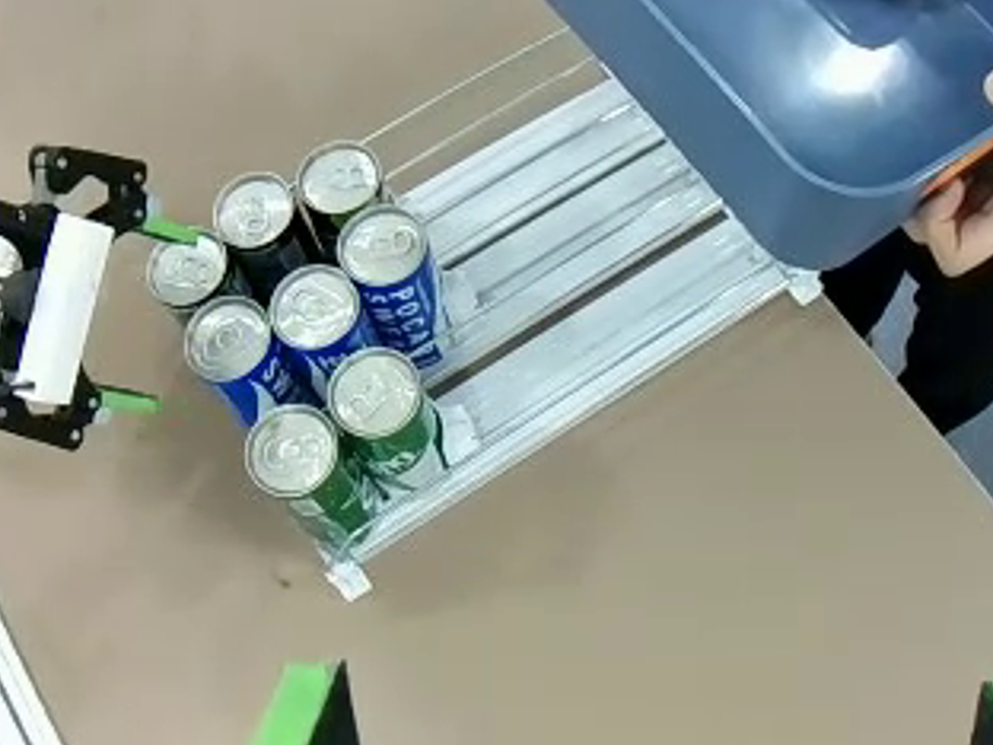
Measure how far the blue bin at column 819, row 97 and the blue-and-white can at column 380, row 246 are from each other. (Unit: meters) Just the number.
0.258
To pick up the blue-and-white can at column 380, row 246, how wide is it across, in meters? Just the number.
0.046
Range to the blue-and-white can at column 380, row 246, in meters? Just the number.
0.636
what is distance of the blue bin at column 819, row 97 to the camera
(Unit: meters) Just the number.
0.585
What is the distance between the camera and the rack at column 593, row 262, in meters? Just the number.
0.784
